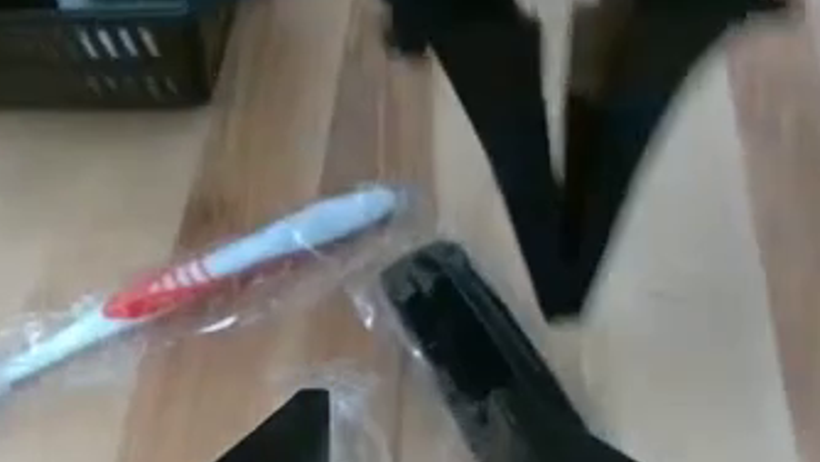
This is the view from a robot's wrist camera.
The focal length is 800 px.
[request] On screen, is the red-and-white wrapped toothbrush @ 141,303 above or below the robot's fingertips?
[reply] In the picture, the red-and-white wrapped toothbrush @ 141,303 is above the robot's fingertips.
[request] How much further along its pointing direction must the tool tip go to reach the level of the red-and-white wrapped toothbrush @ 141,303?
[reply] That'd be 11.8 centimeters.
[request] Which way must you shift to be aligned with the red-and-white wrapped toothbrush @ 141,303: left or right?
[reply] Left!
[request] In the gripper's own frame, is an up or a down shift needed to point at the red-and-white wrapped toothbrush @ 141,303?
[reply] Shift down.
